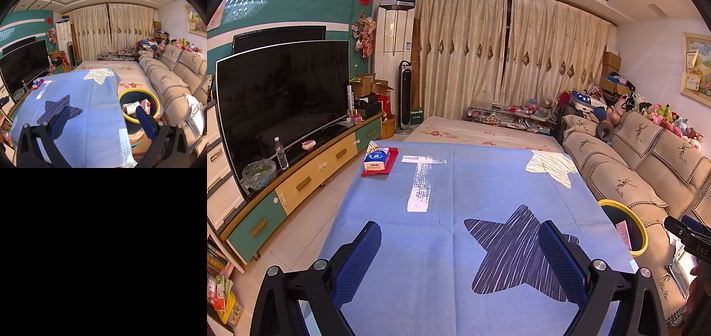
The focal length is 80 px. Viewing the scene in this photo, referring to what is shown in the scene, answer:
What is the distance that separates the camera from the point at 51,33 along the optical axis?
165.6cm

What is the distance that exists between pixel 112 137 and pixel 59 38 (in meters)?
2.77

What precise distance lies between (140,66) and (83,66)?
5.074 ft

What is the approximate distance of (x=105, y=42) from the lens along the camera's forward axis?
2511 mm

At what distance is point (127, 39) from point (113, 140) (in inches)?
110.96

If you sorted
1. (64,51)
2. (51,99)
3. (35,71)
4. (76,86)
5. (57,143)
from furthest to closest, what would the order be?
(64,51) → (35,71) → (76,86) → (51,99) → (57,143)

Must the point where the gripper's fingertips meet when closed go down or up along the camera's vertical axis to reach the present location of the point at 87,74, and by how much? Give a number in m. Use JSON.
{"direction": "up", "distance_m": 0.099}

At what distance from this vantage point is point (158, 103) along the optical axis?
316 mm

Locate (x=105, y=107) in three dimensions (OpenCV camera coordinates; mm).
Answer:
(9, 85, 296)

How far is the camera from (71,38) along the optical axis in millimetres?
2158

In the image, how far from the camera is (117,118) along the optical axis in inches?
9.82

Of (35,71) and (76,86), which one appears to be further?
(35,71)

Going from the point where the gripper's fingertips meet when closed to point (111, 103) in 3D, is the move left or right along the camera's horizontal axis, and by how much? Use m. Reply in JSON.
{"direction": "right", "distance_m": 0.032}

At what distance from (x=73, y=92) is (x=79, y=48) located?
2.71m

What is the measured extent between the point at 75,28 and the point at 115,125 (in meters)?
3.08

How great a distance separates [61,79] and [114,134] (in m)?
0.47

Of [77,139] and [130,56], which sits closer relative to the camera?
[77,139]

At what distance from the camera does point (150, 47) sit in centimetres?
170.4

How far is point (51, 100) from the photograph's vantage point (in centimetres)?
33.3

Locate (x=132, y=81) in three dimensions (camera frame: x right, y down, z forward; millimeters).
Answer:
(533, -61, 1340)

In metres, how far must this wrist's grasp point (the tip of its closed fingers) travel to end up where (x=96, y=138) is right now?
0.14

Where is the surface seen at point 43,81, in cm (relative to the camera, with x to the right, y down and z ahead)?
(-46.3, -2.2, 49.7)

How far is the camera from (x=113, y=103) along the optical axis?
306 millimetres

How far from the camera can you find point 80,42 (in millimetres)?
2493

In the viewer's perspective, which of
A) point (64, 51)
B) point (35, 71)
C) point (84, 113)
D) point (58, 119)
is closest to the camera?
point (58, 119)

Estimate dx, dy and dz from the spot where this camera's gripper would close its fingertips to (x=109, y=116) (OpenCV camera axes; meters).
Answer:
(0.022, 0.073, 0.130)

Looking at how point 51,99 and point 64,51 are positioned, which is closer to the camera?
point 51,99
